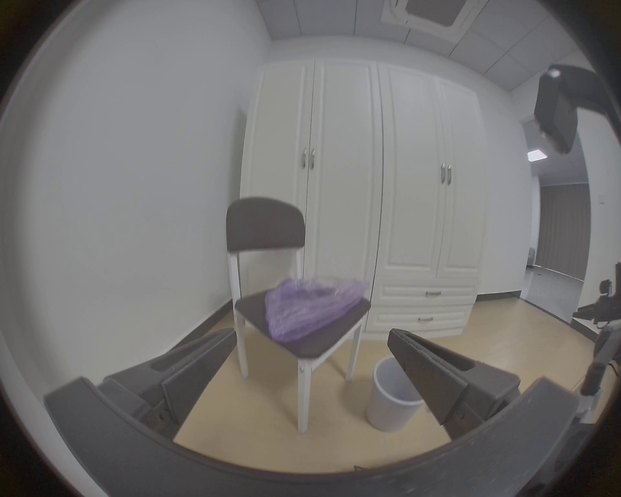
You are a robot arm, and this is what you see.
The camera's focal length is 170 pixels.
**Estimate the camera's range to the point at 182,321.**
72.9 cm

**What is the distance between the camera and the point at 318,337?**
38.2 cm

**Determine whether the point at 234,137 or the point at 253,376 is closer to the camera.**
The point at 253,376

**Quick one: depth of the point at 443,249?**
82.4 cm

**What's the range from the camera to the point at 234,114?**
99.7 cm

